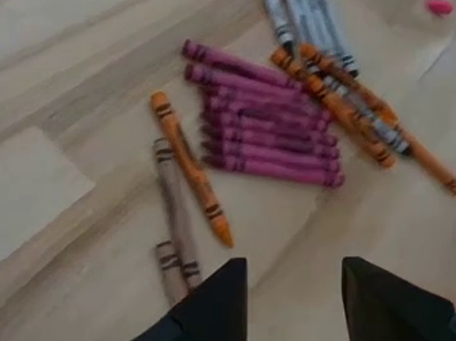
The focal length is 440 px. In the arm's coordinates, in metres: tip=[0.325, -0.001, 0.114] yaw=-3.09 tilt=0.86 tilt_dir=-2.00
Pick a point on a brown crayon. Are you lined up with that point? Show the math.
Brown crayon: pixel (174, 200)
Going straight down, the gripper lands at: (163, 327)
Error right in the image ≈ -0.002 m
Error up in the image ≈ 0.063 m
Image right, in the arm's axes = (cos(yaw), sin(yaw)) = (cos(-3.09), sin(-3.09)) = (-0.999, -0.052)
Image up, in the arm's axes = (-sin(yaw), cos(yaw)) = (0.052, -0.999)
Move = error right · image right + error up · image up = -0.002 · (-0.999, -0.052) + 0.063 · (0.052, -0.999) = (0.005, -0.063) m
Goal = tip + move = (0.325, -0.001) + (0.005, -0.063) = (0.330, -0.064) m
Distance to move = √(0.005² + (-0.063)²) = 0.063 m
Lined up (within 0.02 m)? 0.063 ≥ 0.02, so no
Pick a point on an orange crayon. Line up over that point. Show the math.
Orange crayon: pixel (351, 120)
Going straight down, the gripper lands at: (163, 327)
Error right in the image ≈ 0.112 m
Error up in the image ≈ 0.140 m
Image right, in the arm's axes = (cos(yaw), sin(yaw)) = (cos(-3.09), sin(-3.09)) = (-0.999, -0.052)
Image up, in the arm's axes = (-sin(yaw), cos(yaw)) = (0.052, -0.999)
Move = error right · image right + error up · image up = 0.112 · (-0.999, -0.052) + 0.140 · (0.052, -0.999) = (-0.105, -0.146) m
Goal = tip + move = (0.325, -0.001) + (-0.105, -0.146) = (0.220, -0.147) m
Distance to move = √((-0.105)² + (-0.146)²) = 0.180 m
Lined up before the move (within 0.02 m)? 0.180 ≥ 0.02, so no
